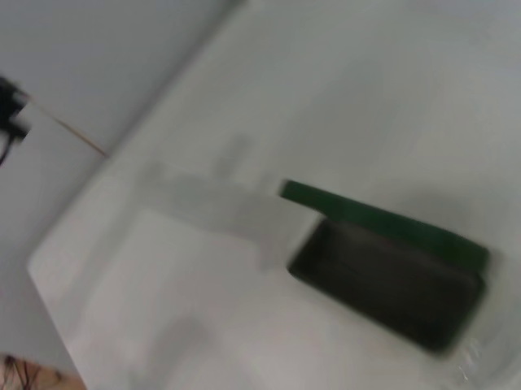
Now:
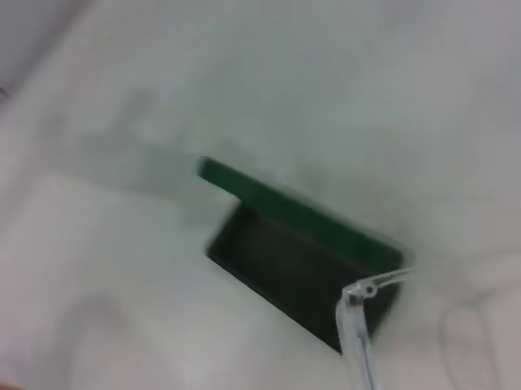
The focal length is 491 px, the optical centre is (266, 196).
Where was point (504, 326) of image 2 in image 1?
out of view
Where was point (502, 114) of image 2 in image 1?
out of view
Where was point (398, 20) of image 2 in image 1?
[487, 56]
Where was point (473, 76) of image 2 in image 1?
out of view
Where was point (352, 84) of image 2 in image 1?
[444, 117]
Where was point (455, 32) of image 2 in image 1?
out of view
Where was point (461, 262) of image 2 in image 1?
out of view
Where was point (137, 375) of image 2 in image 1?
out of view
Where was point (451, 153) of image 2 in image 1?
out of view
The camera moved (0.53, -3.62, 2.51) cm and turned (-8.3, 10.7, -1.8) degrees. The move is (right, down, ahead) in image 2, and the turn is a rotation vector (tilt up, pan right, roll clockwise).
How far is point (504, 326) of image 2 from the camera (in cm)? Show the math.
Match in image 1: out of view, so can't triangulate
Estimated depth ≈ 30.8 cm
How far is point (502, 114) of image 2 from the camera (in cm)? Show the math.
Match in image 1: out of view, so can't triangulate
Estimated depth ≈ 37.3 cm
